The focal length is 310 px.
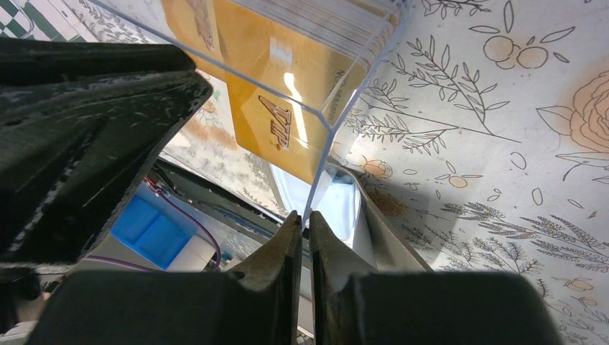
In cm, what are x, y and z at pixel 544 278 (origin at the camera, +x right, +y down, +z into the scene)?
(14.7, 6.4, 19.1)

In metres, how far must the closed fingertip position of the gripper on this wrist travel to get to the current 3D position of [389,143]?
0.060

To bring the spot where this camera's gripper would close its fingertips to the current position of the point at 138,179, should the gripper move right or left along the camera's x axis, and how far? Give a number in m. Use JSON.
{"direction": "left", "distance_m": 0.062}

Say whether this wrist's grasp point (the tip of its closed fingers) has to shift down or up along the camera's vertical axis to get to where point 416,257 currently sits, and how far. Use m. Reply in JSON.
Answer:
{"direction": "down", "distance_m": 0.027}

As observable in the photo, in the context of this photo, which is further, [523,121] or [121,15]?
[121,15]

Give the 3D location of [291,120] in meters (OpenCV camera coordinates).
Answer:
(-0.006, -0.023, 0.126)

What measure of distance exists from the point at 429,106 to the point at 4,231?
0.158 metres

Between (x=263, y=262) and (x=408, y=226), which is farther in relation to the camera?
(x=408, y=226)

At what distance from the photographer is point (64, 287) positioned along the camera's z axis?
0.109 ft

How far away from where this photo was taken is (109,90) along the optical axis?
0.088 meters

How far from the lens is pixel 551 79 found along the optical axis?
10.2 centimetres

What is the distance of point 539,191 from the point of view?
14.1 cm

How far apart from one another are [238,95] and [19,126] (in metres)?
0.073

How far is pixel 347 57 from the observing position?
91mm

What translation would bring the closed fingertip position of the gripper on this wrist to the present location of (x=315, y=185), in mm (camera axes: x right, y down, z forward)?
(5, -14, 5)

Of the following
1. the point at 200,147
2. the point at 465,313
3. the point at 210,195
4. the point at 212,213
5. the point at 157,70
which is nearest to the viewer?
the point at 465,313

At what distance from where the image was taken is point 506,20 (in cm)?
9.5

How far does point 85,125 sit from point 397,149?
0.452ft

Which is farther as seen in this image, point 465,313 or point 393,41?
point 393,41

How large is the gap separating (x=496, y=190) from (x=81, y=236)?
0.182 m

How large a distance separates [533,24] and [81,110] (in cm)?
13.4

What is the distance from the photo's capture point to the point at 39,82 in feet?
0.295

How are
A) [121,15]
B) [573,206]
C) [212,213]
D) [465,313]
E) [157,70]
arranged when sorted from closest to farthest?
[465,313]
[157,70]
[573,206]
[121,15]
[212,213]

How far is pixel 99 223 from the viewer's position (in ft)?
0.368

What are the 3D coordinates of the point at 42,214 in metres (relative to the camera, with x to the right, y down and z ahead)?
(-0.081, 0.012, 0.094)

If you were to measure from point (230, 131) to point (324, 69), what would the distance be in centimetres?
17.3

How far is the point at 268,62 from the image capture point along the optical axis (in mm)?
107
